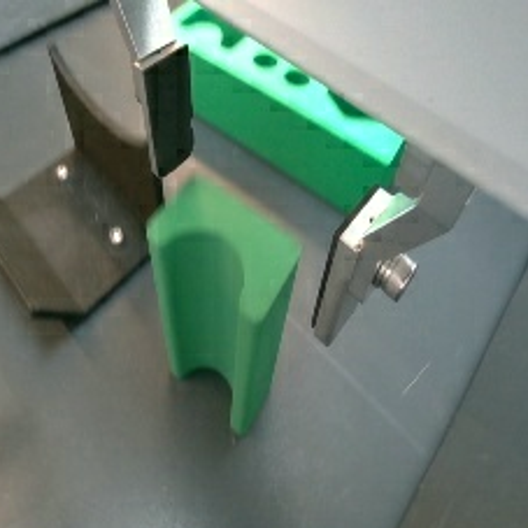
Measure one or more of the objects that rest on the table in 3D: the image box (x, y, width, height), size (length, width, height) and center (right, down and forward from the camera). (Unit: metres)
- green plastic block: [149, 177, 151, 258], [0.060, 0.037, 0.101], [-0.021, 0.030, 0.190] m

